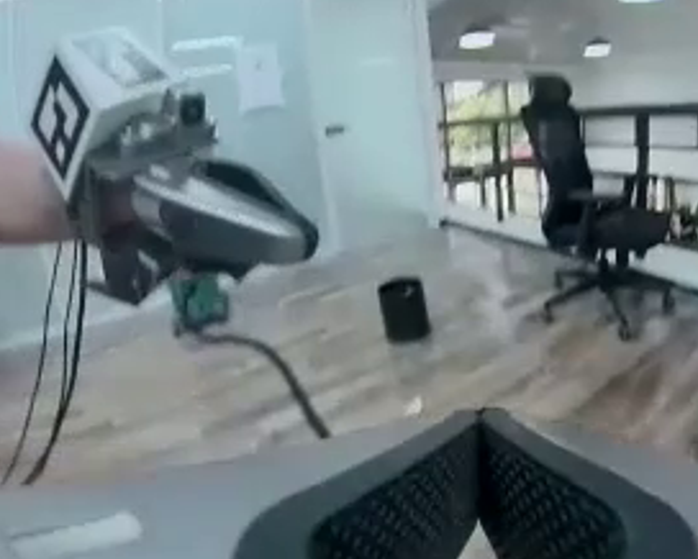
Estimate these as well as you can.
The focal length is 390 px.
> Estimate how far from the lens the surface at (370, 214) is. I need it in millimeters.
Somewhere near 3483 millimeters.
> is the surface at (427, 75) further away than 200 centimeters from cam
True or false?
true
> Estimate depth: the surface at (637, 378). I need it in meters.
Close to 1.133 meters.
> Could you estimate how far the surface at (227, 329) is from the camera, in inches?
It's 97.6 inches away.
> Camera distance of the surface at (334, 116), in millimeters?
Estimated at 3120 millimeters.
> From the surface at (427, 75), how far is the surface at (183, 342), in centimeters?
Somewhere around 296.2 centimeters.
